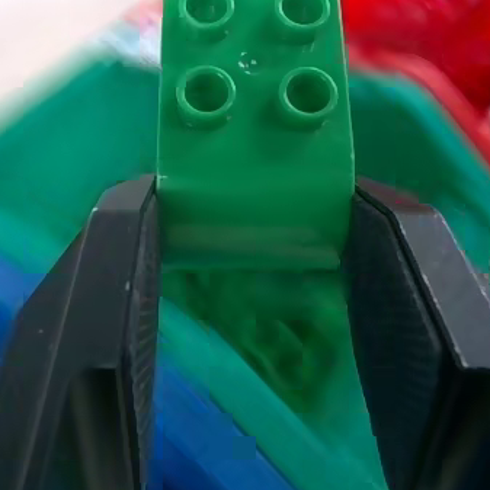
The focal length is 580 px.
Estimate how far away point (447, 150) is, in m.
0.18
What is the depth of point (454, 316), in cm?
6.1
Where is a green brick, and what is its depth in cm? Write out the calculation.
Location: (256, 156)
Edges: (159, 111), (348, 111)
Apparent size = 348 - 159 = 189 px
Real size ≈ 3.0 cm
Distance from the camera = focal length · real size / apparent size = 580 · 3.0 / 189 = 9.2 cm
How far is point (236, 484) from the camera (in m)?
0.10
